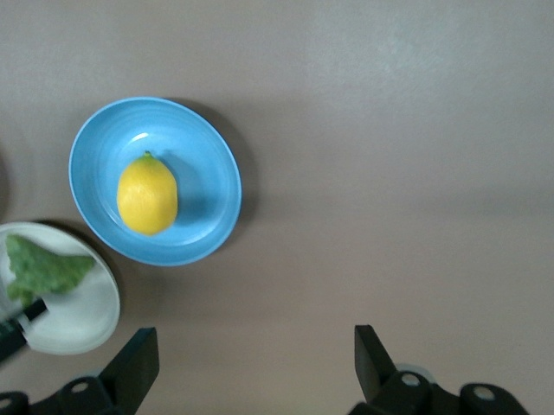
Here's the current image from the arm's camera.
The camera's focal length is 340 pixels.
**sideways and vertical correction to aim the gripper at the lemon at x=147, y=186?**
12.2 centimeters to the left; 6.2 centimeters up.

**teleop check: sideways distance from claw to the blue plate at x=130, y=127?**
15.4 centimeters to the left.

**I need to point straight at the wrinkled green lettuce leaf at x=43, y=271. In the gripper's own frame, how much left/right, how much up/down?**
28.6 centimeters to the left; 5.0 centimeters down.

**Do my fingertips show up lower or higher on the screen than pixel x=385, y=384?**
Higher.

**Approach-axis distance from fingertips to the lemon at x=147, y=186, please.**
18.9 centimeters.

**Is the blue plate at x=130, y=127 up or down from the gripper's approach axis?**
Up.

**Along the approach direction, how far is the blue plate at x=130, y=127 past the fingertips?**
22.8 centimeters.

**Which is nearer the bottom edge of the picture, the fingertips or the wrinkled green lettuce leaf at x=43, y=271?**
The fingertips.

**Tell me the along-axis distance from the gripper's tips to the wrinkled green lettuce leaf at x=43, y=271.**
25.7 centimeters.

